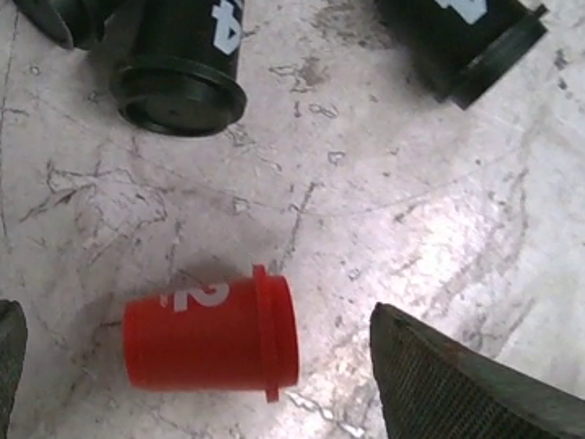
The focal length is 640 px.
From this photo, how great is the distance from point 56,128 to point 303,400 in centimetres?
11.0

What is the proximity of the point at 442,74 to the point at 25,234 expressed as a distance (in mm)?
126

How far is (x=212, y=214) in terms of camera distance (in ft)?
0.62

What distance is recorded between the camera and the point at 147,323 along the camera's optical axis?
0.16m

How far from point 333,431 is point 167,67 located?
11.9 cm

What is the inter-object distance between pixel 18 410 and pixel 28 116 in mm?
85

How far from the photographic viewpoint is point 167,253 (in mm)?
185

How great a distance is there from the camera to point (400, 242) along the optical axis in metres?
0.20

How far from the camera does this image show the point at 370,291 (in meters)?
0.20

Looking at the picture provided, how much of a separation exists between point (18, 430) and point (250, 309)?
79mm

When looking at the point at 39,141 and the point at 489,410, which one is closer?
the point at 489,410

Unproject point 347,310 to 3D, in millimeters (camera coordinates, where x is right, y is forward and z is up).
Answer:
(16, 200, -28)

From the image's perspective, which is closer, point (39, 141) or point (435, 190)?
point (39, 141)

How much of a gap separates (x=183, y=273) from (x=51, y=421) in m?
0.06

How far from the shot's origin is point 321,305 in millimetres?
198

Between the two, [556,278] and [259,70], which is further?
[556,278]

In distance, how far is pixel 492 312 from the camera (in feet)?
0.70

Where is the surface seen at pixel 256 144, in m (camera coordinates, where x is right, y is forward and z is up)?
(-0.011, 0.193, 0.022)

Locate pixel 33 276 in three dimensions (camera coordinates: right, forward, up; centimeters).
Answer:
(-7.4, 17.5, -1.6)

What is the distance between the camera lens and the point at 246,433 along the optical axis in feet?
0.62

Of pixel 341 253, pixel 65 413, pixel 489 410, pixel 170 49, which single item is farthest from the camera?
pixel 341 253

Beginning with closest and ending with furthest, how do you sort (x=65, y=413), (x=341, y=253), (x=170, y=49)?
1. (x=170, y=49)
2. (x=65, y=413)
3. (x=341, y=253)

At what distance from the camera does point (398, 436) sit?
131 millimetres
